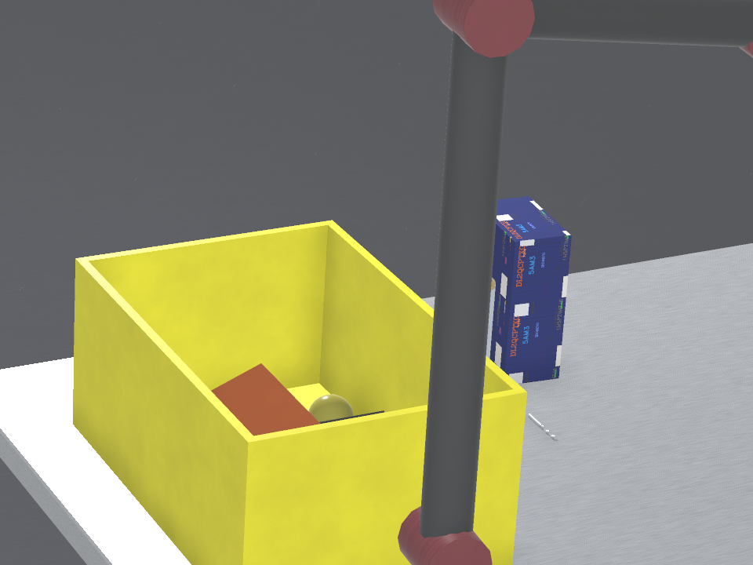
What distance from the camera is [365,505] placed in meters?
2.630

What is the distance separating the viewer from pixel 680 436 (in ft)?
9.747

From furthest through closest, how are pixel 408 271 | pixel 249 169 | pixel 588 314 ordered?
pixel 249 169
pixel 408 271
pixel 588 314

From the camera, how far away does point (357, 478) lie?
8.577 feet

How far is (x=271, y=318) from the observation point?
9.733ft

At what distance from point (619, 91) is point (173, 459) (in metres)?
3.334

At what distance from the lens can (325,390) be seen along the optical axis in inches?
118.50

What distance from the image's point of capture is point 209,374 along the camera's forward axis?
116.58 inches

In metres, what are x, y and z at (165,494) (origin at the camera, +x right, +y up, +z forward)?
(-0.184, -0.185, 2.733)

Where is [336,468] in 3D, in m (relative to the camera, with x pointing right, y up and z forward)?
(-0.034, -0.155, 2.600)

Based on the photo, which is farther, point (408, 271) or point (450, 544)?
point (408, 271)

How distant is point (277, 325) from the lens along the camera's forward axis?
297.3 centimetres

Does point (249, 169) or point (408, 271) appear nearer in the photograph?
point (408, 271)

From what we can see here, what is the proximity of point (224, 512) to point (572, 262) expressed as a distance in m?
2.644

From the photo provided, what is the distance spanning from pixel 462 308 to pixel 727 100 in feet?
11.961

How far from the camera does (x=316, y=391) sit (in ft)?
9.862

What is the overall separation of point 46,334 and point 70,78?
3.562 ft

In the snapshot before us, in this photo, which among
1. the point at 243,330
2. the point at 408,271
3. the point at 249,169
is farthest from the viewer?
the point at 249,169

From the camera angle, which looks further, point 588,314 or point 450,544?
point 588,314

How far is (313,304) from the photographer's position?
298.3 cm

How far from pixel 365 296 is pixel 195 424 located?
310 millimetres

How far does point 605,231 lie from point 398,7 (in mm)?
1115

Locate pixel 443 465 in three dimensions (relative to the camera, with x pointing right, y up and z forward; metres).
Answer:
(0.051, -0.140, 2.404)
